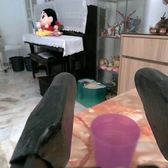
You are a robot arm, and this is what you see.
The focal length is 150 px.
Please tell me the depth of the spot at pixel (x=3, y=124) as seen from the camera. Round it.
150 centimeters from the camera.
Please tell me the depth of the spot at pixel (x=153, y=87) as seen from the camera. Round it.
8 centimeters from the camera.
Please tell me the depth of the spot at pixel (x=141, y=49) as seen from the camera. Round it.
106 centimeters from the camera.
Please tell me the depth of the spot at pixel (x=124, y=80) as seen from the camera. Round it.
126 centimeters from the camera.
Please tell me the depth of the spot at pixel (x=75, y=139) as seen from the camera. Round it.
30 centimeters from the camera.
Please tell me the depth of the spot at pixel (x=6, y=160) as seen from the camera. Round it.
111 centimeters from the camera.
